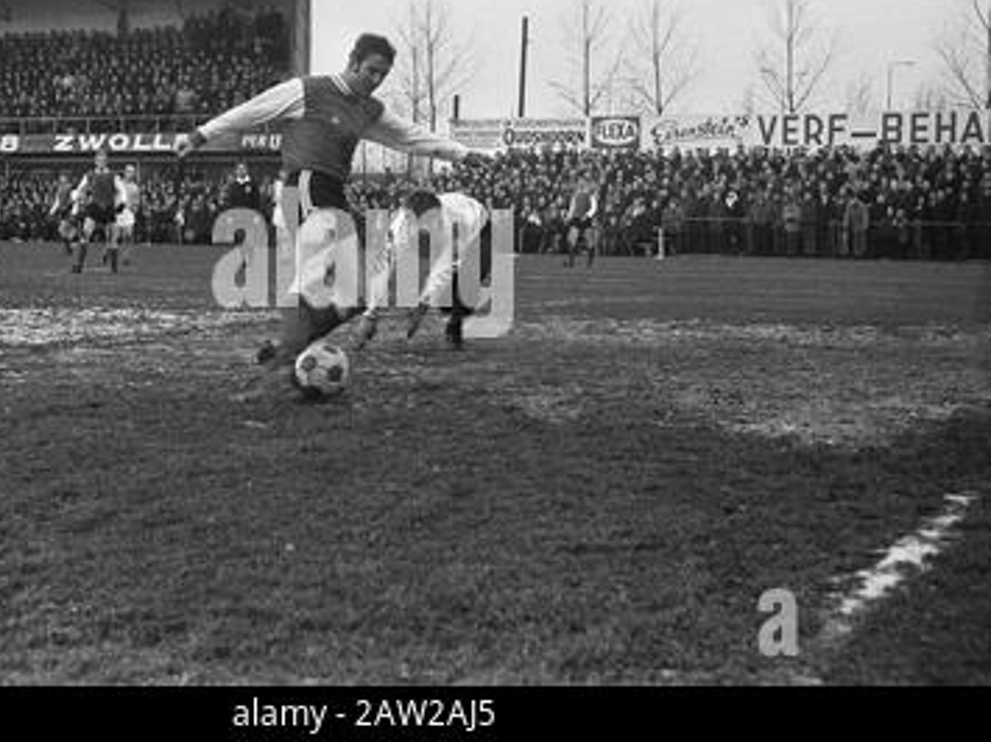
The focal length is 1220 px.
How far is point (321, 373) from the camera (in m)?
6.457
